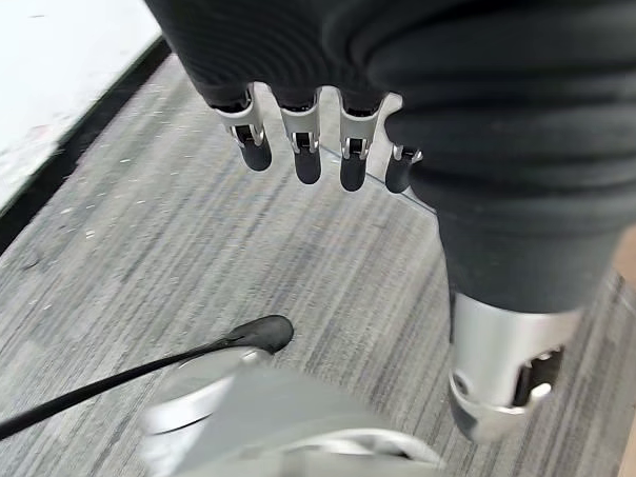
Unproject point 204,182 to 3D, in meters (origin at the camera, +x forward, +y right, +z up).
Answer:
(0.632, -0.210, 0.103)

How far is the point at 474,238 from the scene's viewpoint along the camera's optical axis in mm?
69

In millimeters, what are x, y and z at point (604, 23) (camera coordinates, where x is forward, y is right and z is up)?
(45, 39, 29)

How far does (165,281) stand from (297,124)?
0.511 metres

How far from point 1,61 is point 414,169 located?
60.7 centimetres

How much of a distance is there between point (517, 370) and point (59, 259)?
2.262 ft

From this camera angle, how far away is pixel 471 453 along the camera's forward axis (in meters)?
0.549

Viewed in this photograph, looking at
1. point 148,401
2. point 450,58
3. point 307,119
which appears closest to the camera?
point 450,58

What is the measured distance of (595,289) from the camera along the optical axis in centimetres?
7.5

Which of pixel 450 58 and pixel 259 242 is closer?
pixel 450 58

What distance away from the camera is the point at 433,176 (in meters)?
0.070

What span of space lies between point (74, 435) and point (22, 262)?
11.52 inches

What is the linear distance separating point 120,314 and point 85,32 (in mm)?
439

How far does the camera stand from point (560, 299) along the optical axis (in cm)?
7.0

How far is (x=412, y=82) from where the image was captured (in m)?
0.064

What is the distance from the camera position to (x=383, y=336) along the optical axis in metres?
0.587

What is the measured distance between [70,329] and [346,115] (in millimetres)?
610

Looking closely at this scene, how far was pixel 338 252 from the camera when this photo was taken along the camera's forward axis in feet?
2.042

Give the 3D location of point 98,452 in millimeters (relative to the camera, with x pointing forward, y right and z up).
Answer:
(500, -338, -330)

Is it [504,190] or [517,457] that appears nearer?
[504,190]

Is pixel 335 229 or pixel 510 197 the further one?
pixel 335 229

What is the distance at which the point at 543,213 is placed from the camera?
0.200 ft

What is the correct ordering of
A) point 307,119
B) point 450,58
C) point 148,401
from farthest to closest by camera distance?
1. point 148,401
2. point 307,119
3. point 450,58
